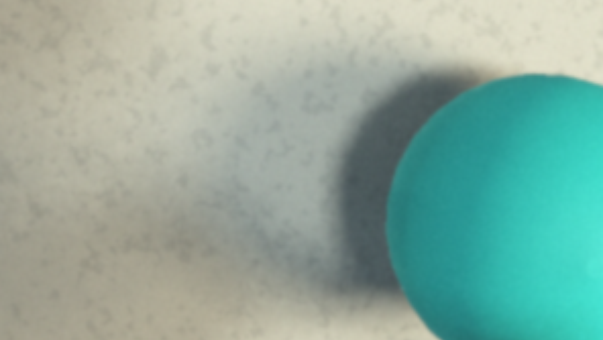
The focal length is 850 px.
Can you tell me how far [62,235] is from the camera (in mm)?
219

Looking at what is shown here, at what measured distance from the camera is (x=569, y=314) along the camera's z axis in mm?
157

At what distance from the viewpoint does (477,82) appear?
0.706 ft

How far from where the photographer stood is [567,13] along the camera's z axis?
0.213 metres

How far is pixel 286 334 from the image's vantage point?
22.5 cm

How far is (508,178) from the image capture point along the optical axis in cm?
15.9

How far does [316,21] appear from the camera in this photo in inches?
8.33

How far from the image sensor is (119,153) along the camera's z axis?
0.709 ft

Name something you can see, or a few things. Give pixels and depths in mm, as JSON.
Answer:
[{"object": "ball", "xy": [546, 229], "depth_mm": 155}]
